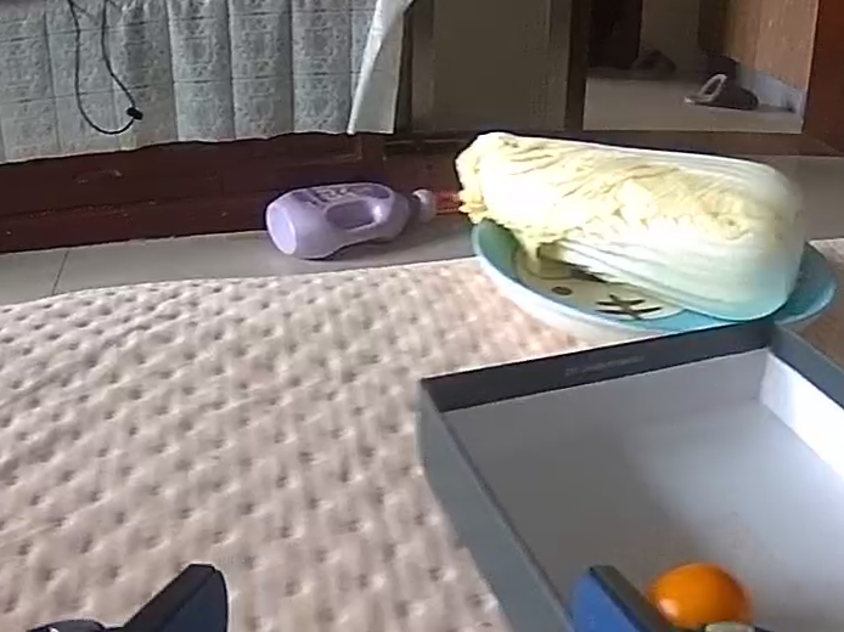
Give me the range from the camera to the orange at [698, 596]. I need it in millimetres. 248 millimetres
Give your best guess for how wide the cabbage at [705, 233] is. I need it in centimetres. 7.0 centimetres
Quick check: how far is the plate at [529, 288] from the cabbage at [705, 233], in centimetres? 9.4 centimetres
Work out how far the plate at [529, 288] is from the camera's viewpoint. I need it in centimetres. 42.1 centimetres
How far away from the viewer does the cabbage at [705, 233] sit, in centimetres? 42.6 centimetres
